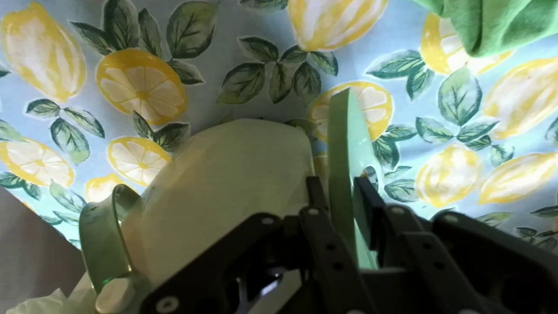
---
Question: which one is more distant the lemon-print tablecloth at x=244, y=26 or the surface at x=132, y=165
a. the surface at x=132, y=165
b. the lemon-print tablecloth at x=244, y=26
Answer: a.

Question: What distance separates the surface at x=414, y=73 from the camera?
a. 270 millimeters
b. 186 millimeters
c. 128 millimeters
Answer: a.

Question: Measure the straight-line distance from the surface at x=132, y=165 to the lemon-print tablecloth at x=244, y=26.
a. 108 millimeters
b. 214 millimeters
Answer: b.

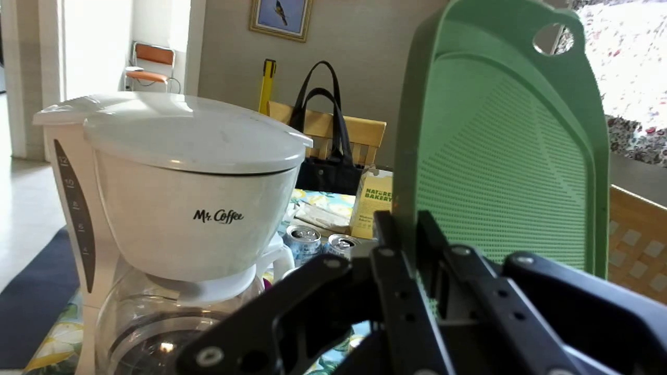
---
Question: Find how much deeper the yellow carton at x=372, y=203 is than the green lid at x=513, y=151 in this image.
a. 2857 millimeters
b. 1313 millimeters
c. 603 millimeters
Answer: c.

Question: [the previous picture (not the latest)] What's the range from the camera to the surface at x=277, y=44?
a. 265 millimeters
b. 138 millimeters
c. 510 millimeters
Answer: a.

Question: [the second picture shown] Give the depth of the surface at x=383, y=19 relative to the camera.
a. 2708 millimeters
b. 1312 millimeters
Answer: a.

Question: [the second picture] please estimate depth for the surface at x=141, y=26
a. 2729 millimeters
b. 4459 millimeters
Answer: a.

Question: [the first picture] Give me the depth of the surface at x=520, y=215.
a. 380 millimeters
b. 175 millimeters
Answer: a.

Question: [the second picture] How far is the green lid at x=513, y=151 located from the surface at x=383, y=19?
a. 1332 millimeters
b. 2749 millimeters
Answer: b.

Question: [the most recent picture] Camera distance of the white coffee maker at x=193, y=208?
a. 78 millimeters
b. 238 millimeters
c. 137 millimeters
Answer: b.

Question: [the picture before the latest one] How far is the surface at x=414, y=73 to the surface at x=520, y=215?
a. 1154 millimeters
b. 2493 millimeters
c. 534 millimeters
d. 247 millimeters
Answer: d.

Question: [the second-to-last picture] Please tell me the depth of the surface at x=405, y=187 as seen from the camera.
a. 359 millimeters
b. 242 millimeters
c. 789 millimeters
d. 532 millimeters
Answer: a.

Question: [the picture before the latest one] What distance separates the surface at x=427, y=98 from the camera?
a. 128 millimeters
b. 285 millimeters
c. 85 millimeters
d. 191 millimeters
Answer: b.

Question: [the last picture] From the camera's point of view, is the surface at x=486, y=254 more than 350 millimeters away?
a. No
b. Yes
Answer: a.

